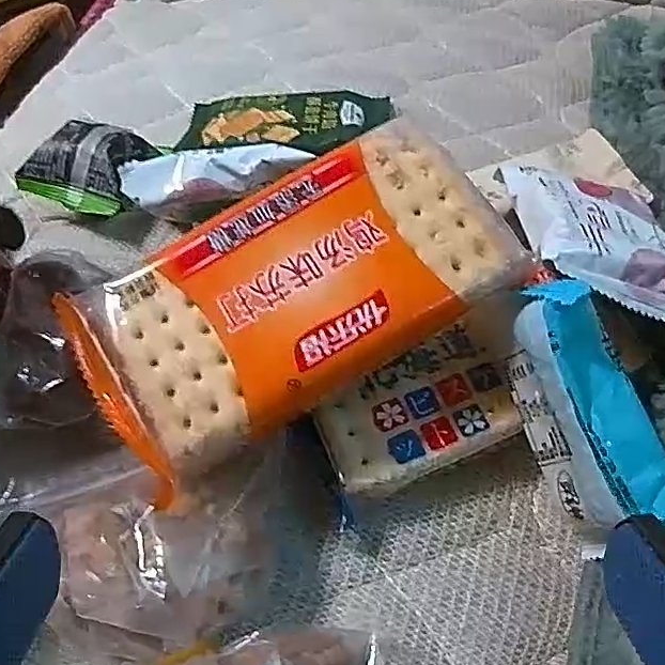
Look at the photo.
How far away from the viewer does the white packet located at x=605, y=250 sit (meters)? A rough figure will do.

roughly 0.18 m

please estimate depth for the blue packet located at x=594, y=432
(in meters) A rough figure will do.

roughly 0.15 m

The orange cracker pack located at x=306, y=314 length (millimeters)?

roughly 116 mm

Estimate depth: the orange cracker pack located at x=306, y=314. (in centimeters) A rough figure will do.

roughly 16 cm

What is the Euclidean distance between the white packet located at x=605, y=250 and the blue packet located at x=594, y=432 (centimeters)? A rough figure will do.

roughly 6 cm

